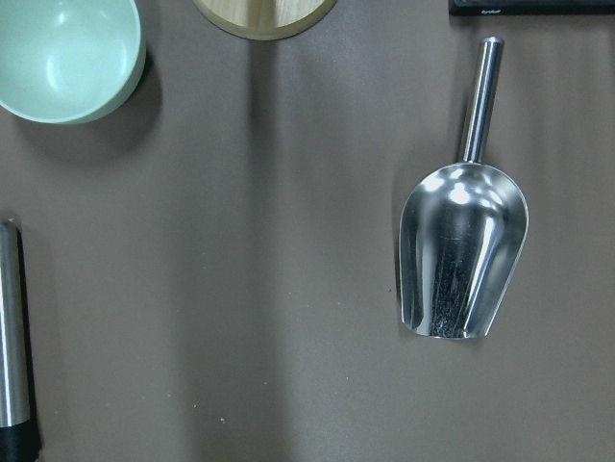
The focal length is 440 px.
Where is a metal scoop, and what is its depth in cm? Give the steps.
Location: (464, 217)
Endpoints: (430, 174), (527, 213)
Size in the image = √((527 - 430)² + (213 - 174)²) = 105 px
Actual size ≈ 7.7 cm
Depth = focal length · actual size / size in the image = 440 · 7.7 / 105 = 32.3 cm
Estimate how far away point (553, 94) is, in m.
0.380
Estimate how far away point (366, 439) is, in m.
0.377
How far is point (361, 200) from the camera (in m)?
0.383
